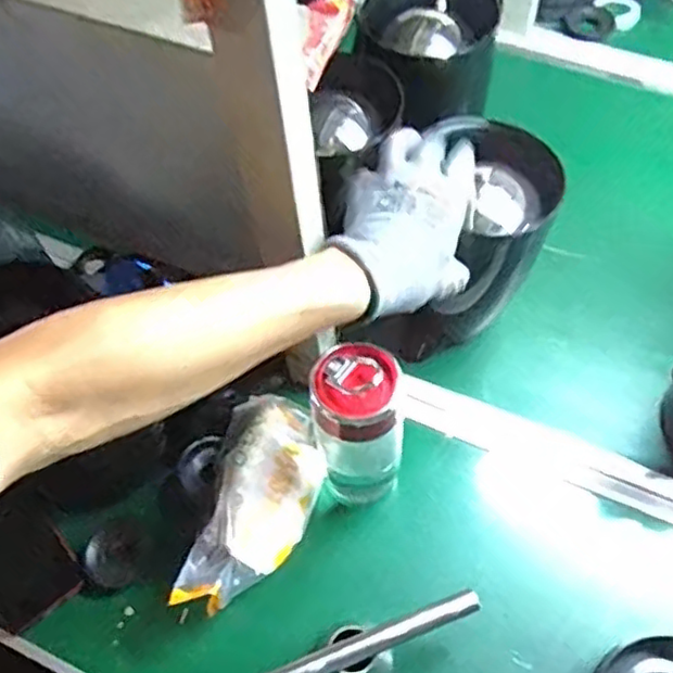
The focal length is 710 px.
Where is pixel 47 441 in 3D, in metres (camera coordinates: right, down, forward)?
(-0.145, 0.053, 0.356)

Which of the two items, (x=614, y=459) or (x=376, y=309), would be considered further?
(x=614, y=459)

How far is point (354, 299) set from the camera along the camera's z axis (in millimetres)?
454

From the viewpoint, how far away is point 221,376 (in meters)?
0.423

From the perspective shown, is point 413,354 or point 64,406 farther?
point 413,354

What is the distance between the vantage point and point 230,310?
0.407 metres

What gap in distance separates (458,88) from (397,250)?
0.970 ft

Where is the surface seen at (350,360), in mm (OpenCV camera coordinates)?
(10, 19, 506)

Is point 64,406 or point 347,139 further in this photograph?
point 347,139

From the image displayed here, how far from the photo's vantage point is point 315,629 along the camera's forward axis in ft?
1.873

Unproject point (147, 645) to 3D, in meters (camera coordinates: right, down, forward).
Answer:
(-0.157, 0.255, 0.565)

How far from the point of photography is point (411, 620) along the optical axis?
509 mm

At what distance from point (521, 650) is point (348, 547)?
0.167m

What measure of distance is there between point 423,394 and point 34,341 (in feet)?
1.238

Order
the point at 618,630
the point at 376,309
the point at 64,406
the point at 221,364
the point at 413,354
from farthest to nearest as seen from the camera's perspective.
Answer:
the point at 413,354, the point at 618,630, the point at 376,309, the point at 221,364, the point at 64,406

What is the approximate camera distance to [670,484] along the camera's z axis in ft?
2.010

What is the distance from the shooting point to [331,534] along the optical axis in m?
0.617

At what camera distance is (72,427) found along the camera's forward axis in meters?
0.366

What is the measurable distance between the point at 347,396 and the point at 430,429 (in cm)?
18.4

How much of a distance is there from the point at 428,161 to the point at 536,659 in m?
0.395

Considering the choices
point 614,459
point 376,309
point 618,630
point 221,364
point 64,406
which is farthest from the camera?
point 614,459

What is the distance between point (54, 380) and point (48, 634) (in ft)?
1.077

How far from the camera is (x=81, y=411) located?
36.7 cm
